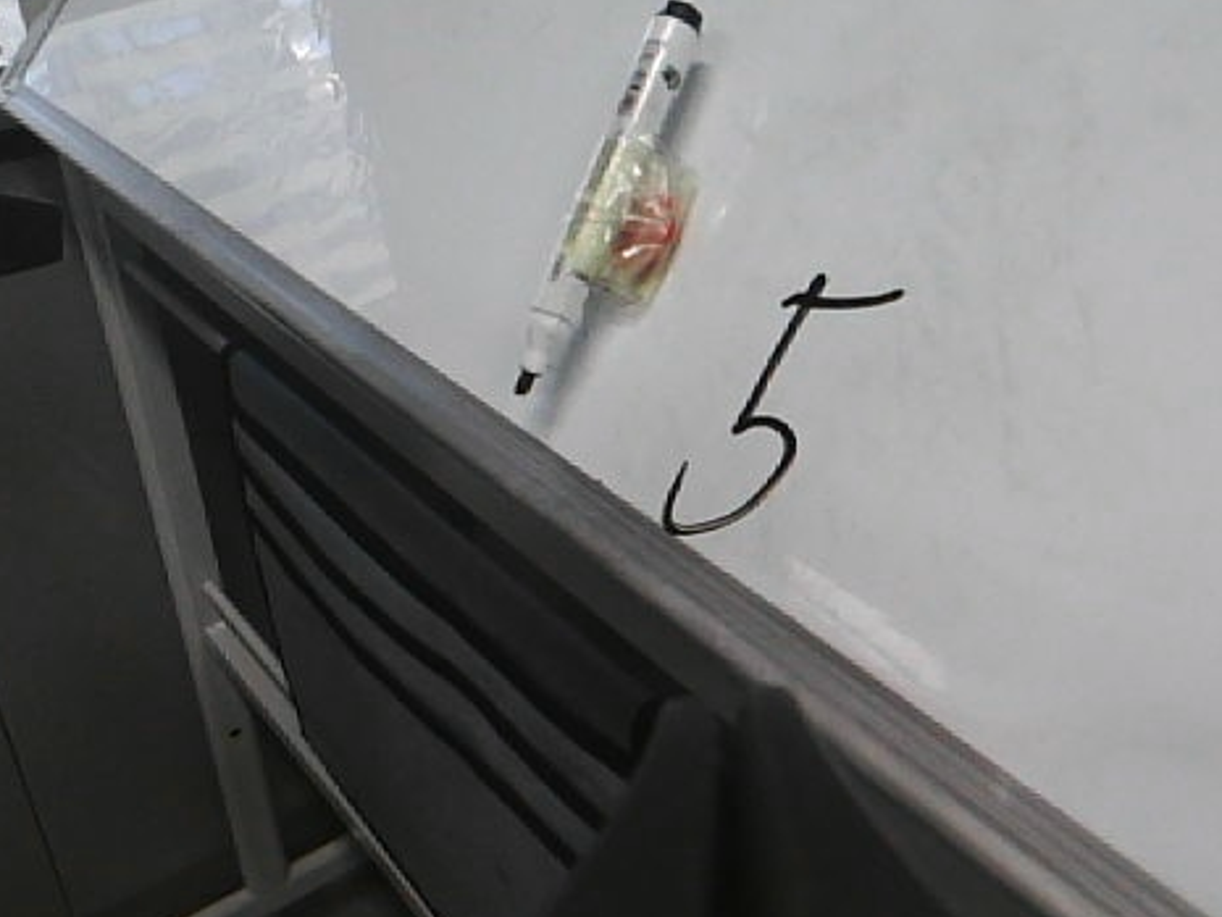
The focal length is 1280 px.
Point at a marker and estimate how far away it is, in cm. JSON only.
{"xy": [668, 38], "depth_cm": 39.0}
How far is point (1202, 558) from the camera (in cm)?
27.1
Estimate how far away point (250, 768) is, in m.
1.16
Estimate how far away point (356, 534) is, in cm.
65.1
